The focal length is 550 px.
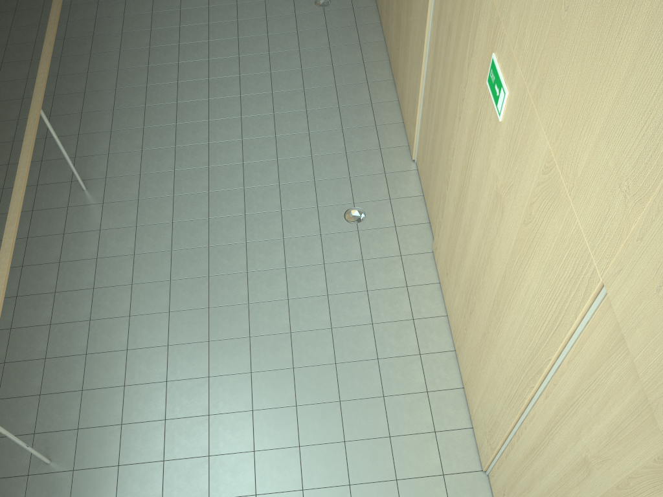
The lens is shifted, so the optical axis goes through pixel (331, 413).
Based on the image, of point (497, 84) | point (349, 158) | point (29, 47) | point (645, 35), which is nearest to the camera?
point (645, 35)

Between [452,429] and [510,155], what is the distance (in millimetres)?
1854

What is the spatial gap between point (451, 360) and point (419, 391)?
14.3 inches

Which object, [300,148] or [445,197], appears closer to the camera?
[445,197]

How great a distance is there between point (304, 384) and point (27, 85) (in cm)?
471

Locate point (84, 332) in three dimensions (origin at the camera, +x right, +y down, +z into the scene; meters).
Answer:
(-1.98, -0.65, 4.41)

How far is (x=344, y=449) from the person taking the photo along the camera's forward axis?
3.88m

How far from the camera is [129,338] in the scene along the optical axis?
4.37 meters

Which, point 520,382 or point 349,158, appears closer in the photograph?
point 520,382

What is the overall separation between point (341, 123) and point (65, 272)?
2.93 metres

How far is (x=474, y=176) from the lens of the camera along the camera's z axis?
3234 millimetres

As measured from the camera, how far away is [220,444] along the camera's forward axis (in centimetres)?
394

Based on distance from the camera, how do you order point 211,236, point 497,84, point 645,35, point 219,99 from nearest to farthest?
point 645,35, point 497,84, point 211,236, point 219,99

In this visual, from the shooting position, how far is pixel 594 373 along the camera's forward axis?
2103mm

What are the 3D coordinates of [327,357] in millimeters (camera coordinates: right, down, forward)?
(-32, -425, 4205)

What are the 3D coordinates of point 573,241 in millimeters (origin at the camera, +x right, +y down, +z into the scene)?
(922, -654, 2098)

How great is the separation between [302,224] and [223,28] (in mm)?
3042

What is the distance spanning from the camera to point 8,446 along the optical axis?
13.1 feet

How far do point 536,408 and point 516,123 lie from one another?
4.38 feet

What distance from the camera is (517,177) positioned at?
258 cm

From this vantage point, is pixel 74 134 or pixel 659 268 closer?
pixel 659 268

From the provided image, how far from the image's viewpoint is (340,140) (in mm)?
5218

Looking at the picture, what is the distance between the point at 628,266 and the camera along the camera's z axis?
1745 mm
